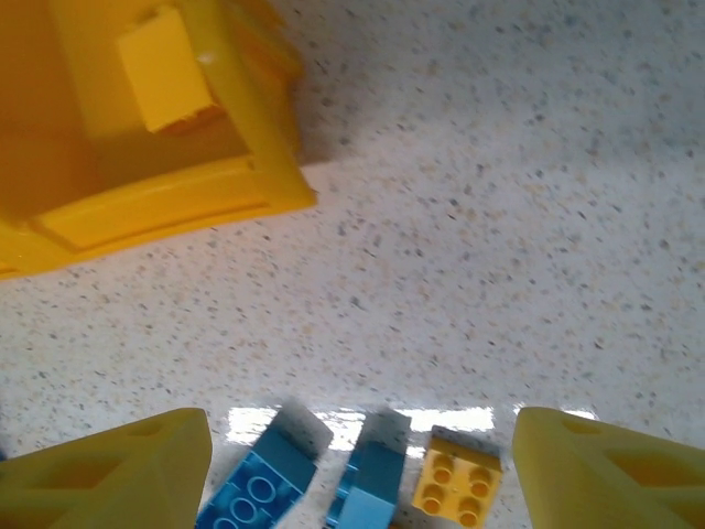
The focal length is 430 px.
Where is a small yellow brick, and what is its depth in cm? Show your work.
Pixel: (453, 476)
Edges: (422, 472), (494, 496)
Size in pixels = sqrt((494 - 422)^2 + (496 - 472)^2) = 76 px
Actual size: about 3.1 cm
Distance from the camera = focal length * actual size / size in pixels = 430 * 3.1 / 76 = 17.5 cm
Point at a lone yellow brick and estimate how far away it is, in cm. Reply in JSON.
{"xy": [162, 63], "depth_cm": 16.8}
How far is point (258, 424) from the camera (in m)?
0.21
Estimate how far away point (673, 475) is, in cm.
6.7
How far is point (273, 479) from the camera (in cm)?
19.3
